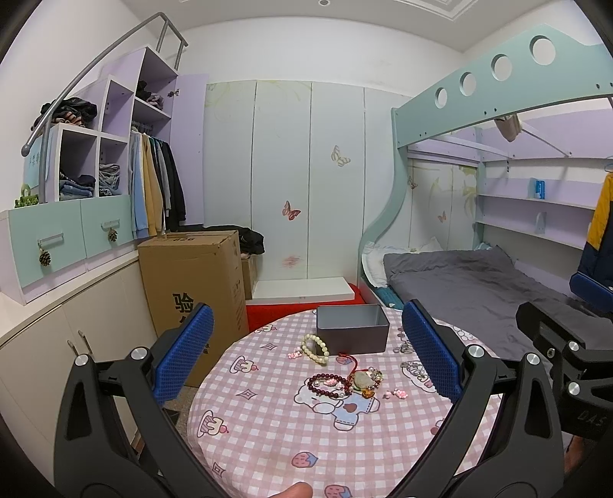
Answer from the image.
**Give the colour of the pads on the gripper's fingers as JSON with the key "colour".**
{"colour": "blue"}

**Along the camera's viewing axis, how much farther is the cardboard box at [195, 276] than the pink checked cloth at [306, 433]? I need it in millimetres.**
I'd say 671 mm.

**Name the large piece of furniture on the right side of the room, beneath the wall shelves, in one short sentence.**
It is a bed.

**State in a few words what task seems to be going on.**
Putting bracelets into a box

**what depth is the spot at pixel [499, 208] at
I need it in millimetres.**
I'd estimate 1489 mm.

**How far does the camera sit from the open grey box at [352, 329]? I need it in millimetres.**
Close to 415 mm.

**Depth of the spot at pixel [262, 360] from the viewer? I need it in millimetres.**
Maybe 407 mm.

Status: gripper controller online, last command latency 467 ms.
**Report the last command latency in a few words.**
467 ms

